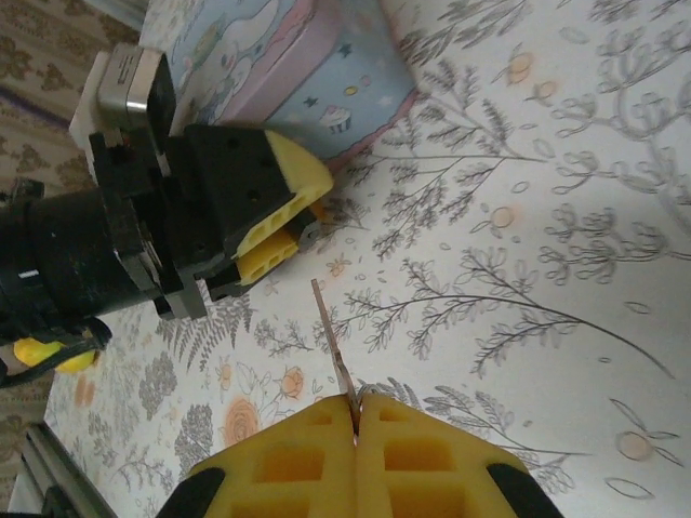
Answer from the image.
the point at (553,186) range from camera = 0.160 metres
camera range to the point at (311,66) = 0.182 metres
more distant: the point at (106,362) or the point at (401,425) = the point at (106,362)
